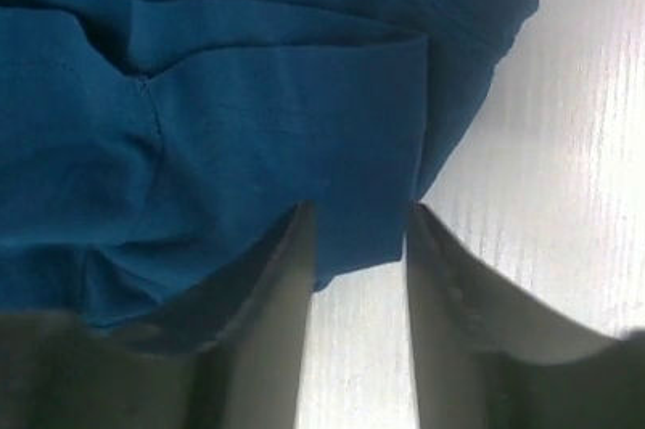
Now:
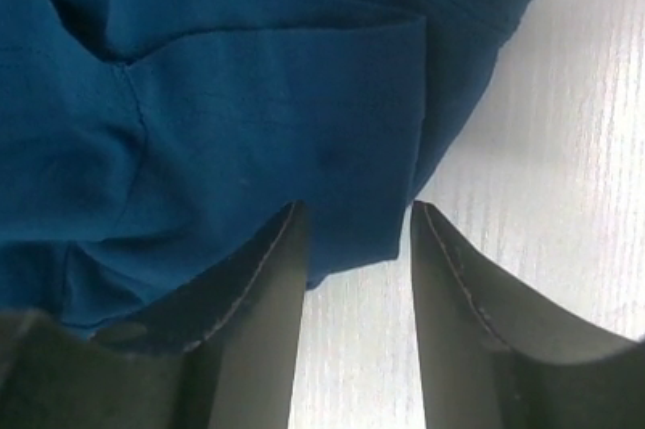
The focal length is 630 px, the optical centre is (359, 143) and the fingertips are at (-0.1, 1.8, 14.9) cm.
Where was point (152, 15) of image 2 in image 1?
[171, 32]
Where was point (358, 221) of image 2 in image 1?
[364, 225]
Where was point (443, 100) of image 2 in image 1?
[443, 112]
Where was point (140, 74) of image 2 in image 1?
[160, 87]
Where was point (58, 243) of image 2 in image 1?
[79, 246]
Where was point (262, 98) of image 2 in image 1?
[275, 110]
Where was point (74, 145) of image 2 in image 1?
[96, 153]
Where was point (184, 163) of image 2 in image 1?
[198, 170]
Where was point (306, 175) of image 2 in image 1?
[315, 182]
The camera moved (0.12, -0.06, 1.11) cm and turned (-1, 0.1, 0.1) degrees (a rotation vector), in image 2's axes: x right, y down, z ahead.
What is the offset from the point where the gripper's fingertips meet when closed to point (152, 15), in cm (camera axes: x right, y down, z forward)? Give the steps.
In image 1: (171, 32)
Lens distortion: small
Without the rotation = (171, 32) rotated by (1, -0.1, -0.1) degrees = (169, 21)
Parallax in x = 169 - 152 = 17 px
Pixels from centre = 169 - 359 = -190 px
Depth = (focal length * move right - pixels from centre * move ahead) / parallax = (630 * 0.12 - (-190) * 1.11) / 17 = (75.6 - (-210.9)) / 17 = 286.5 / 17 = 16.9 cm
Right of the camera = (x - centre x) * depth / focal length = (152 - 359) * 16.9 / 630 = -5.6 cm
Down from the camera = (y - centre y) * depth / focal length = (15 - 143) * 16.9 / 630 = -3.4 cm
From the fingertips = (right, down, depth) - fingertips = (-5.6, -3.4, 16.9) - (-0.1, 1.8, 14.9) = (-5.5, -5.2, 2.0) cm
Between the fingers? no
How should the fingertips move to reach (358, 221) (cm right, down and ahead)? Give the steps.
In image 1: (364, 225)
Lens distortion: small
Without the rotation = (364, 225) rotated by (1, -0.1, -0.1) degrees = (363, 214)
Parallax in y = 214 - 221 = -7 px, too small to triangulate
Estimated depth: about 15.6 cm
Right of the camera = (x - centre x) * depth / focal length = (358 - 359) * 15.6 / 630 = 0.0 cm
Down from the camera = (y - centre y) * depth / focal length = (221 - 143) * 15.6 / 630 = 1.9 cm
From the fingertips = (right, down, depth) - fingertips = (0.0, 1.9, 15.6) - (-0.1, 1.8, 14.9) = (0.1, 0.1, 0.7) cm
Between the fingers? yes
